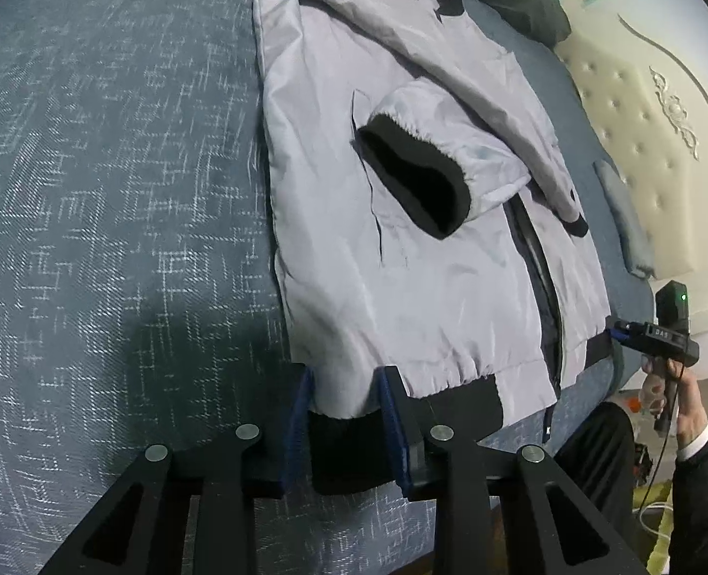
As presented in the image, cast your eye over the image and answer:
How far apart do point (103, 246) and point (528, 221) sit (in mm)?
331

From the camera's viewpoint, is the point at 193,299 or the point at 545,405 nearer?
the point at 193,299

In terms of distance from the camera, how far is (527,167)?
0.276 metres

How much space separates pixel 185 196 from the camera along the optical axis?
12.7 centimetres

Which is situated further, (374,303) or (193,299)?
(374,303)

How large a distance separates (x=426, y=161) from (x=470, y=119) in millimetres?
125

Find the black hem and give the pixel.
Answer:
(342, 431)

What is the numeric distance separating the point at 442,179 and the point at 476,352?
0.358 ft

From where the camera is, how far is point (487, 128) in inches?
10.23

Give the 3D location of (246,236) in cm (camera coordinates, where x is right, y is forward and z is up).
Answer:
(-5.0, 13.9, 2.4)

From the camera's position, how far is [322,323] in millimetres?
126

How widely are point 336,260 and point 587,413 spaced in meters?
0.399

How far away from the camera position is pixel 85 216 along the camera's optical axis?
0.328 ft

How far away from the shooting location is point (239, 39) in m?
0.160

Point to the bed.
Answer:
[92, 201]

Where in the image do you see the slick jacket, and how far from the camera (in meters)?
(408,231), 0.179 meters

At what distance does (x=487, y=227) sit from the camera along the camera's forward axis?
0.720 ft

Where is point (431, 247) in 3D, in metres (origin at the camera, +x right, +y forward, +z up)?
(0.047, 0.185, 0.025)

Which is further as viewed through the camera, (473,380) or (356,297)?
(473,380)

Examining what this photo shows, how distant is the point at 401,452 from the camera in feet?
0.235
